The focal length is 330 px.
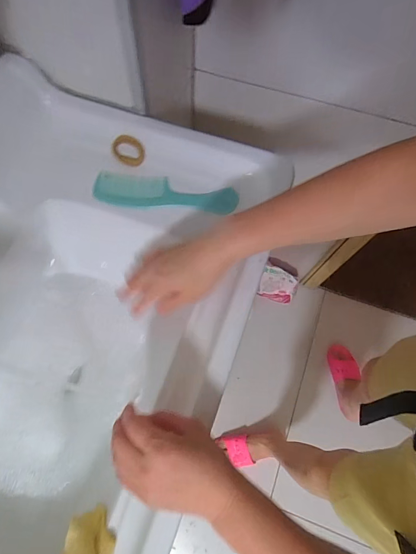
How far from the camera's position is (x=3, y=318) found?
0.495 meters

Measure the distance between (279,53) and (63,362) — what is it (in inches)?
27.03

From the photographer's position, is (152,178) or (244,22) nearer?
(152,178)

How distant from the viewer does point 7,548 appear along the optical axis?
375 millimetres

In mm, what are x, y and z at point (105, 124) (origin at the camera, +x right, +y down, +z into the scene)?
(-169, -242, 529)

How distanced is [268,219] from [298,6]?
0.478m

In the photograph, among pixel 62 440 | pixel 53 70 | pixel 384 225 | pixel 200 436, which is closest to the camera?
pixel 200 436

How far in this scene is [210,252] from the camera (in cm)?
36.4

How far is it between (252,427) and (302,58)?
109.8cm

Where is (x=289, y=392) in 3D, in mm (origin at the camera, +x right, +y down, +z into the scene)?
(302, 451, 1285)

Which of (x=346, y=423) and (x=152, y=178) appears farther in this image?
(x=346, y=423)

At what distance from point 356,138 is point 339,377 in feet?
2.877

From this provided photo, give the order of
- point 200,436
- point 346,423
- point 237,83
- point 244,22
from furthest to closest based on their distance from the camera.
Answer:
point 346,423 → point 237,83 → point 244,22 → point 200,436

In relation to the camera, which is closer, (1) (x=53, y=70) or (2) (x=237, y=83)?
(1) (x=53, y=70)

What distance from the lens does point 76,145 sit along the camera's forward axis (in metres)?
0.533

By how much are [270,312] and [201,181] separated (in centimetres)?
91.7

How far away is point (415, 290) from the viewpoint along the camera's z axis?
51.80 inches

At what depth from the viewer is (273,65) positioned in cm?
67.9

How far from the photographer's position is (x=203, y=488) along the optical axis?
0.927 feet

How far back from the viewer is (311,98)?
684 millimetres

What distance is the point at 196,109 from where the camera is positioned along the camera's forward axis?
0.756 meters

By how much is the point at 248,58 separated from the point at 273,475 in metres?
1.148

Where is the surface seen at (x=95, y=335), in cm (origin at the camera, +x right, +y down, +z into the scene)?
(-19.0, 9.9, 52.7)
